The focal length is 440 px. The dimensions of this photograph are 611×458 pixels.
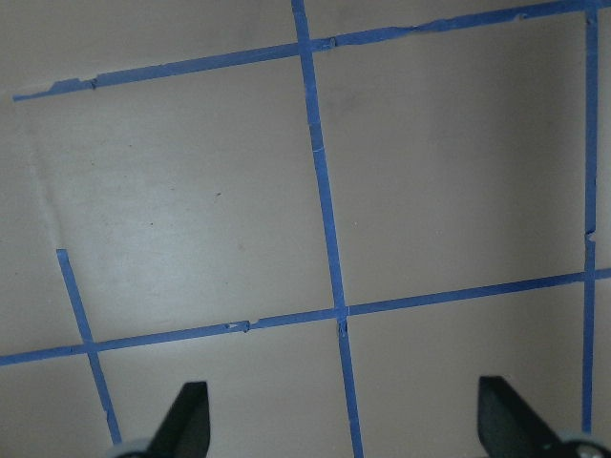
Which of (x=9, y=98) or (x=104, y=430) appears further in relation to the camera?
(x=104, y=430)

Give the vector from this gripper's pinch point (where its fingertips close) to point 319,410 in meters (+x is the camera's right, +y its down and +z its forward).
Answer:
(0.000, 0.128, 0.294)

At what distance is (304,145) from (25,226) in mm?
263

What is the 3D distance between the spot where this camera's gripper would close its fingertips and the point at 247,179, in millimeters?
262

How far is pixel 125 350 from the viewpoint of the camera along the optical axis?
0.434m

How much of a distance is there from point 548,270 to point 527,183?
0.088 metres

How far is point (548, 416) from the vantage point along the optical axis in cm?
45.9

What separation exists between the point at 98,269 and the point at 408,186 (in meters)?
0.294

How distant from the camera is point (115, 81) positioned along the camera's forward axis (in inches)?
14.58

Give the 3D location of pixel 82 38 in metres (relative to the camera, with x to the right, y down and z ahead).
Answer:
(-0.184, -0.156, 0.362)

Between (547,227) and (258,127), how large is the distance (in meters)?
0.277

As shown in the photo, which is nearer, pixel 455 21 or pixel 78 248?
pixel 455 21

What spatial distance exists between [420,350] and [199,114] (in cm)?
30.3

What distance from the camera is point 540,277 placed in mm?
419

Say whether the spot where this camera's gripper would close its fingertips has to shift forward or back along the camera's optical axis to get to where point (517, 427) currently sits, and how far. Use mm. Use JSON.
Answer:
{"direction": "back", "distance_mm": 44}

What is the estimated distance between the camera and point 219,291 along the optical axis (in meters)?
0.419

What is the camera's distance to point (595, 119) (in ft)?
1.255

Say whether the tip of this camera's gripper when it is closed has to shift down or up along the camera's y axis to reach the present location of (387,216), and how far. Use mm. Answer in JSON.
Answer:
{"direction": "up", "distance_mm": 69}

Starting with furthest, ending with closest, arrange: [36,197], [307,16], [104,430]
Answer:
[104,430]
[36,197]
[307,16]

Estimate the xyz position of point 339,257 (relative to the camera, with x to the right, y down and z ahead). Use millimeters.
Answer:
(30, 26, 412)

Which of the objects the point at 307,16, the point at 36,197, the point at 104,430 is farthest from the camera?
the point at 104,430

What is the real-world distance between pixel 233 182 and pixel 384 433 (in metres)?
0.301

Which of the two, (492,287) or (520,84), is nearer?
(520,84)

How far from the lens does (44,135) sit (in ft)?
1.250

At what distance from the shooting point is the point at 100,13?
1.171ft

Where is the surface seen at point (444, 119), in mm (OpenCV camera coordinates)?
(117, -94, 381)

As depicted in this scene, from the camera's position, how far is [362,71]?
0.370 m
